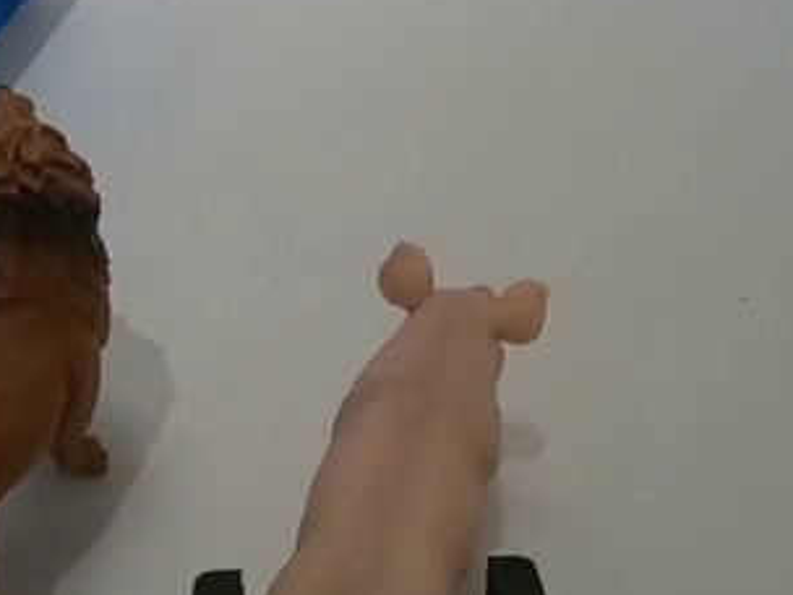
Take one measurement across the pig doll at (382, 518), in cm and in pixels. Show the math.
True span: about 2.9 cm
Endpoints: (308, 493), (476, 551)
Span in the image = sqrt((476 - 308)^2 + (551 - 493)^2) = 178 px
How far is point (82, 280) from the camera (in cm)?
17.6
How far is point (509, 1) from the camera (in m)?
0.31
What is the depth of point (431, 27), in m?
0.30
